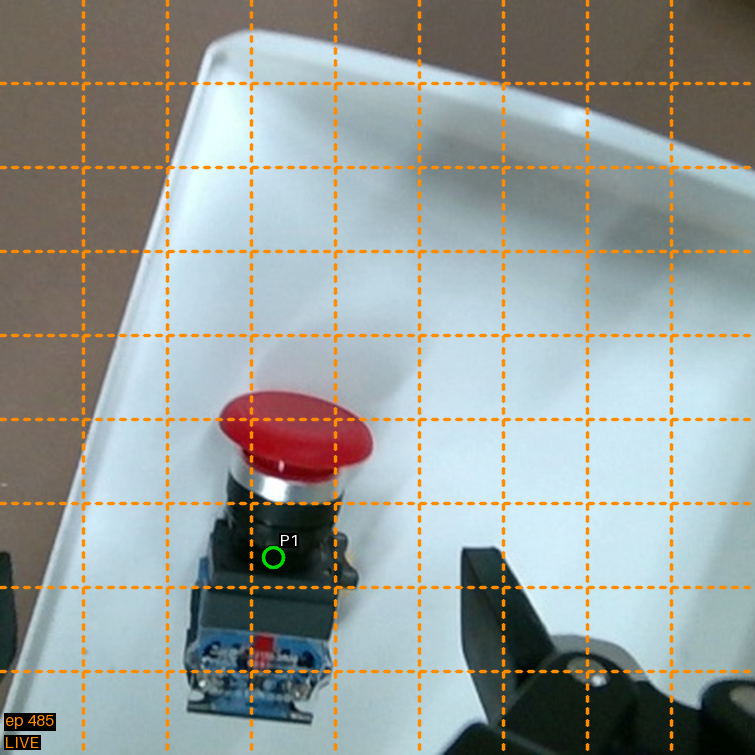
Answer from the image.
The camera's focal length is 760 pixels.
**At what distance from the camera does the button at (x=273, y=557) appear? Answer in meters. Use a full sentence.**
The button at (x=273, y=557) appears at a camera distance of 0.185 meters.

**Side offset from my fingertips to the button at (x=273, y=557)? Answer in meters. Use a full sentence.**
The lateral offset of the button at (x=273, y=557) from the gripper fingertips is 0.008 meters right.

